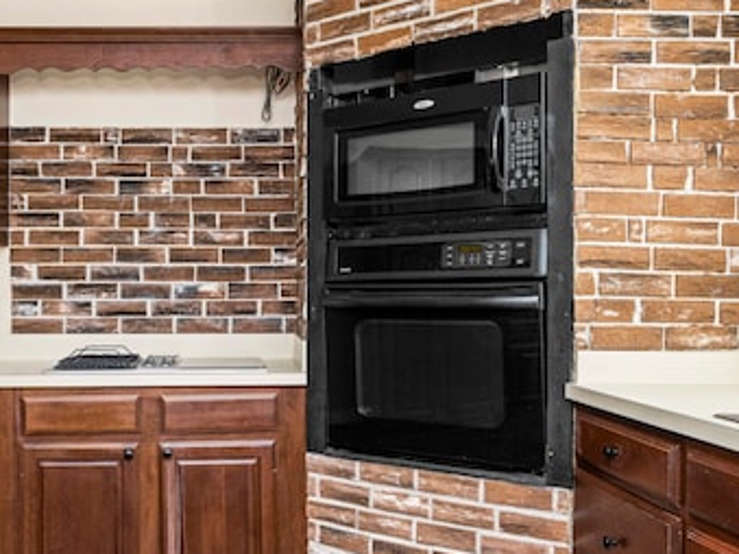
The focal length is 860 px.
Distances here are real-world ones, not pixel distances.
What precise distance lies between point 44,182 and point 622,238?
206 centimetres

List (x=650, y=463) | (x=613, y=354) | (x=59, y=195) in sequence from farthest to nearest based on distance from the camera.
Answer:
(x=59, y=195)
(x=613, y=354)
(x=650, y=463)

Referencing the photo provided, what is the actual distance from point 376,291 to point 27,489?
4.16 ft

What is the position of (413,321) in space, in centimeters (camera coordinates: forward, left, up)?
(256, -12, -13)

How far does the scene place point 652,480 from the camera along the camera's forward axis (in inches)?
74.3

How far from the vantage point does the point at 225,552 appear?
268 cm

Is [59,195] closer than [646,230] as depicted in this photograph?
No

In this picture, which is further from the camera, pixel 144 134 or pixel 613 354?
pixel 144 134

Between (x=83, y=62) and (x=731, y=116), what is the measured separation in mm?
2028

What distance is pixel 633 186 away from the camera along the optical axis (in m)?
2.39

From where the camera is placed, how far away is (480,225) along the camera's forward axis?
2455mm

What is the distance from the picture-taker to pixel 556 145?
7.79 ft

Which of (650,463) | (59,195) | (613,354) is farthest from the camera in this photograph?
(59,195)

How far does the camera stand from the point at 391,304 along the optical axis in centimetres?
256

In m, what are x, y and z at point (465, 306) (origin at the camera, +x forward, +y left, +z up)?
(2.45, -0.26, -0.08)

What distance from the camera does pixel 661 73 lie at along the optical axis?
2410mm

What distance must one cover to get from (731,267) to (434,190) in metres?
0.79

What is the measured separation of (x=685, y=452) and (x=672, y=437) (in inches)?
2.0

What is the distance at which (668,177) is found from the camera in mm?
2403

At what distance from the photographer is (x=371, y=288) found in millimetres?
2617

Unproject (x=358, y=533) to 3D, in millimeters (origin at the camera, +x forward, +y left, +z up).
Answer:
(2601, 34, -778)

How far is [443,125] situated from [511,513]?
1083 millimetres

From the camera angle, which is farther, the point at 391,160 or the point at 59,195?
the point at 59,195
